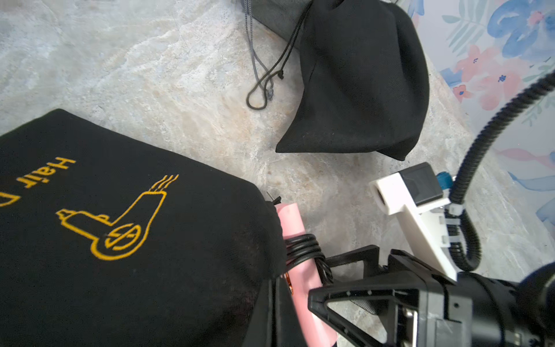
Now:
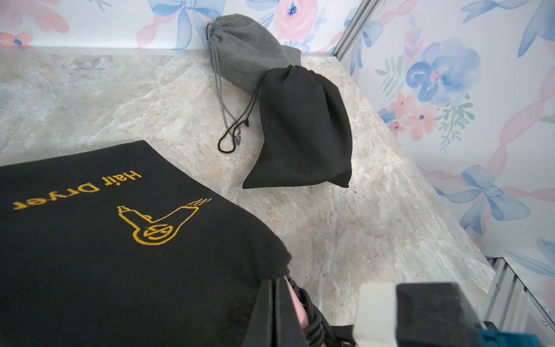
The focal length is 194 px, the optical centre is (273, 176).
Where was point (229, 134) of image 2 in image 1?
[260, 87]
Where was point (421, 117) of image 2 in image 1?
[502, 78]
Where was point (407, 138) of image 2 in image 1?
[475, 107]
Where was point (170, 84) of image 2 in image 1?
[192, 24]
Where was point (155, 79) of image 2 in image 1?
[175, 16]
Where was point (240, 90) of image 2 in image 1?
[274, 35]
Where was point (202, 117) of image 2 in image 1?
[229, 65]
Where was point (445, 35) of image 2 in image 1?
out of view
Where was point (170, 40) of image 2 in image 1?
out of view
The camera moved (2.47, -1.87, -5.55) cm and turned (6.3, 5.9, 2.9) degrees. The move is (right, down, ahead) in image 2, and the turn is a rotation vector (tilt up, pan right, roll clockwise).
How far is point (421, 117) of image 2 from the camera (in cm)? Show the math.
In image 1: (502, 78)
Lens distortion: small, but non-square pixels can throw off triangulation
Estimated depth ~ 55.7 cm
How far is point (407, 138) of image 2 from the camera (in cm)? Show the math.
In image 1: (475, 107)
Lens distortion: small
Corrected for the turn = (475, 107) rotated by (-6.3, -5.9, -2.9) degrees = (429, 127)
Shift in x = 429 - 407 = 22 px
Pixels from centre = 429 - 273 = 156 px
Depth = (focal length * move right - pixels from centre * move ahead) / shift = (194 * 2.47 - 156 * (-5.55)) / 22 = (479.18 - (-865.8)) / 22 = 1344.98 / 22 = 61.1 cm
